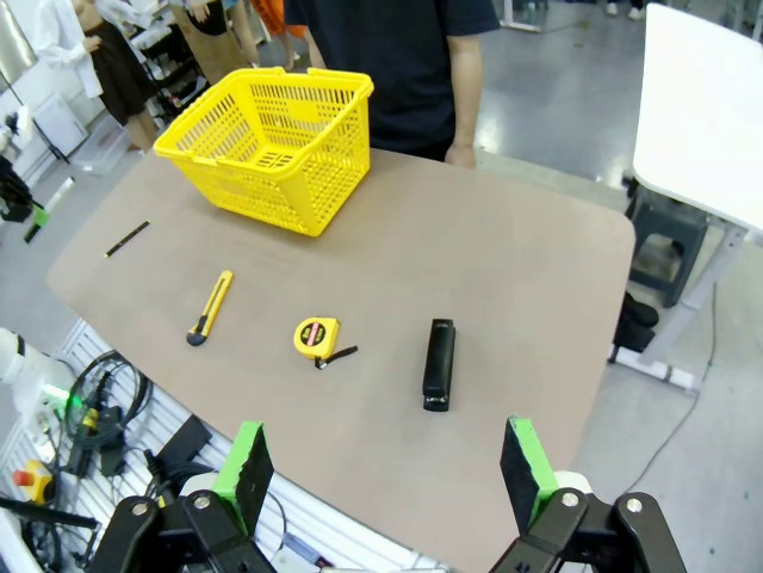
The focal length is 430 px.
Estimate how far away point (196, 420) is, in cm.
74.5
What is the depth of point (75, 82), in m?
2.995
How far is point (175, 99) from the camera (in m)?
2.708
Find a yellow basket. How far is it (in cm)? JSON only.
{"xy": [271, 143], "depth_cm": 89.2}
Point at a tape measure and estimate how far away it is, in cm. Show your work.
Pixel: (316, 333)
Endpoints: (306, 318), (334, 358)
Span in pixels = √((334 - 306)² + (358 - 318)²) = 49 px
Actual span ≈ 7.2 cm
Distance = focal length × actual span / span in pixels = 430 × 7.2 / 49 = 63.2 cm
